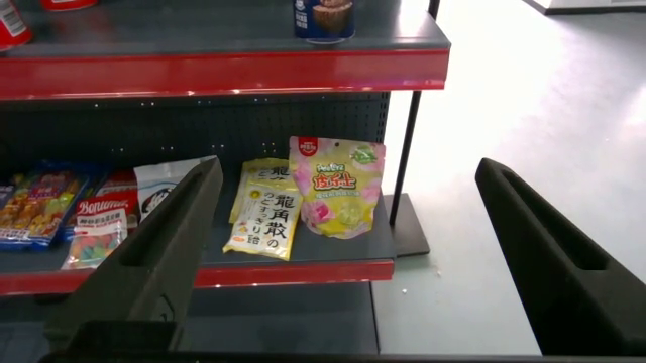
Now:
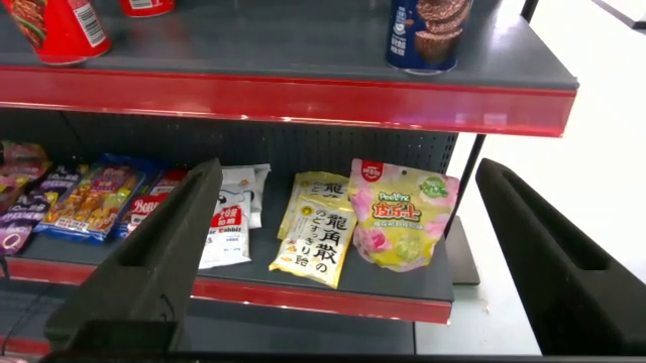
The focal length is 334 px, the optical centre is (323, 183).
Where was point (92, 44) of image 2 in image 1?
[12, 34]
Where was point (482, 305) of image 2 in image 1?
[434, 270]
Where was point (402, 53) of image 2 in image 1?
[305, 26]
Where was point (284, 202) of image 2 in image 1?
[233, 188]
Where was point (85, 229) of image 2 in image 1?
[26, 236]
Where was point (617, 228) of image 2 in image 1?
[540, 189]
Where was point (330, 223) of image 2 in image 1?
[278, 202]
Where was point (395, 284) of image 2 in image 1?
[342, 250]
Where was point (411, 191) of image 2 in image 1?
[345, 160]
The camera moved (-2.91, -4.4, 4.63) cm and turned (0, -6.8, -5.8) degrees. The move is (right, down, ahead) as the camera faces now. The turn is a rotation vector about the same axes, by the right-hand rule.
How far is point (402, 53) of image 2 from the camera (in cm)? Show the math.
Same point in image 1: (305, 26)
Lens distortion: small
Without the rotation = (305, 26) rotated by (0, 6.8, 5.8) degrees = (361, 26)
Parallax in x = 361 − 402 = -41 px
Pixels from centre = 361 − 323 = 38 px
Depth = (focal length × move right − pixels from centre × move ahead) ÷ parallax = (334 × (-2.91) − 38 × 4.63) ÷ (-41) = (-971.94 − 175.94) ÷ (-41) = -1147.88 ÷ (-41) = 28.0 cm
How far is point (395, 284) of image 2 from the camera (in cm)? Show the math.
Same point in image 1: (342, 250)
Lens distortion: small
Without the rotation = (342, 250) rotated by (0, 6.8, 5.8) degrees = (375, 254)
Parallax in y = 254 − 284 = -30 px
Pixels from centre = 254 − 183 = 71 px
Depth = (focal length × move down − pixels from centre × move ahead) ÷ parallax = (334 × (-4.4) − 71 × 4.63) ÷ (-30) = (-1469.6 − 328.73) ÷ (-30) = -1798.33 ÷ (-30) = 59.9 cm
